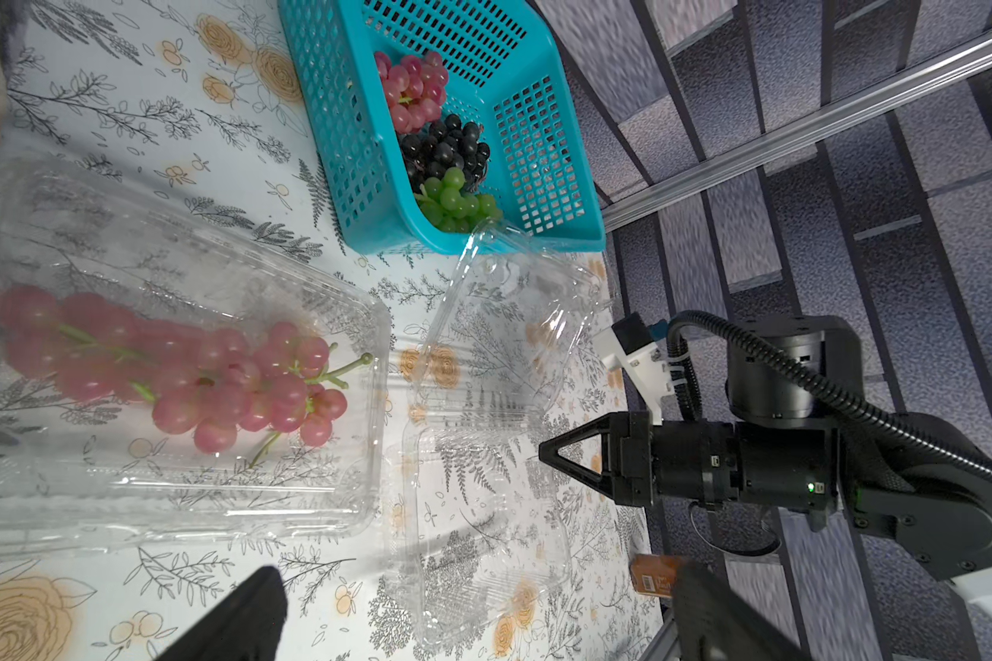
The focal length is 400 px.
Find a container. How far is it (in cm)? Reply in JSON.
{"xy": [26, 470], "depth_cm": 16.9}
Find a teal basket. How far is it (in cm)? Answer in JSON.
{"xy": [493, 40], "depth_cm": 44.8}
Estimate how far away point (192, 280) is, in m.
0.232
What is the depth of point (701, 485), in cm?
28.2
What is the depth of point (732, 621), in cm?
6.7
